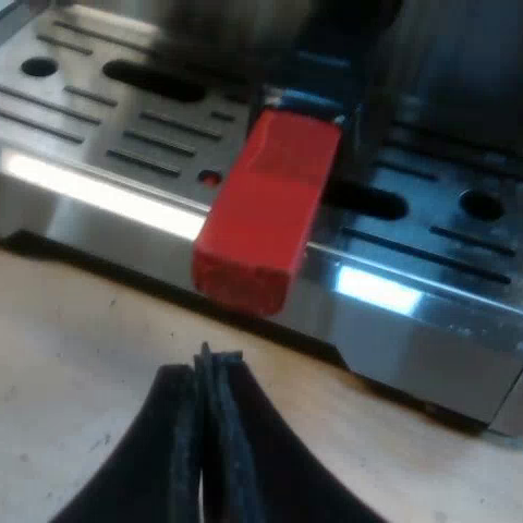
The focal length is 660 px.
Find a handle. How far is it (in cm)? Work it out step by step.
Position in the image: (263, 218)
Endpoints: (220, 186), (310, 227)
Span in the image = sqrt((310 - 220)^2 + (227 - 186)^2) = 99 px
Physical span ≈ 2.1 cm
Depth = focal length * physical span / span in the image = 660 * 2.1 / 99 = 14.0 cm
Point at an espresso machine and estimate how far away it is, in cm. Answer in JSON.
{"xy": [448, 76], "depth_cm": 31.2}
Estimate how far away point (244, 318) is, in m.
0.307
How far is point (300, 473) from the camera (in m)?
0.079
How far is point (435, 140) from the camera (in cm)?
30.7
